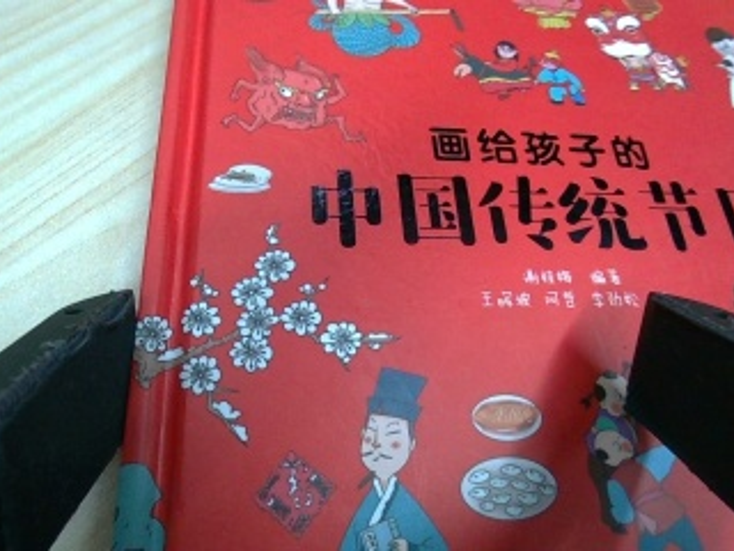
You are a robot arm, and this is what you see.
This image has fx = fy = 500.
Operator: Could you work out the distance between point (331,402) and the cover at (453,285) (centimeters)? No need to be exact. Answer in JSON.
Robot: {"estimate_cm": 3}
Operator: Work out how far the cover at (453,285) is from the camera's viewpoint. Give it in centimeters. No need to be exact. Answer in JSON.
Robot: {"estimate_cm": 10}
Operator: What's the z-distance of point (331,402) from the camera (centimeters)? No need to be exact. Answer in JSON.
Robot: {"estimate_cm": 9}
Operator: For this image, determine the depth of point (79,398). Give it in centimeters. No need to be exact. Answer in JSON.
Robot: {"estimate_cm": 6}
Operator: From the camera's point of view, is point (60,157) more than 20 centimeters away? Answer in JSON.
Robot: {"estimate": false}
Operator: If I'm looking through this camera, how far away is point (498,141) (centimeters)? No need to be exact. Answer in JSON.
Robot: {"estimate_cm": 11}
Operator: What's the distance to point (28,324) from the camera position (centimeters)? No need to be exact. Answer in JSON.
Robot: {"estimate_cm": 9}
